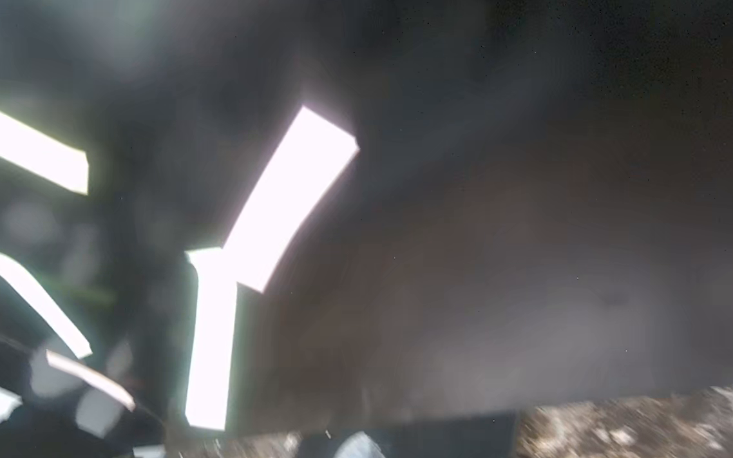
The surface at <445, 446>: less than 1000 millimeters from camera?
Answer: Yes
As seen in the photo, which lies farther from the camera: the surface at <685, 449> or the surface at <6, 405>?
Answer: The surface at <6, 405>
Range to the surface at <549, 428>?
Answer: Around 422 millimeters
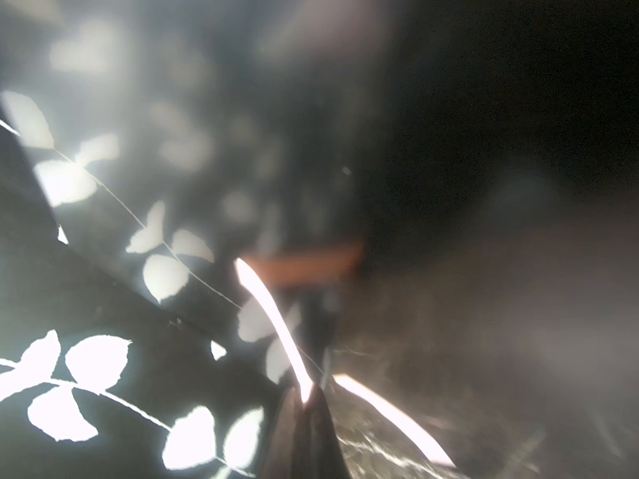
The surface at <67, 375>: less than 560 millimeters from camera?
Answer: Yes
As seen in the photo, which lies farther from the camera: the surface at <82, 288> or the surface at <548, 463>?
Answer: The surface at <82, 288>
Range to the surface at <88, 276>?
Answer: Around 385 millimeters
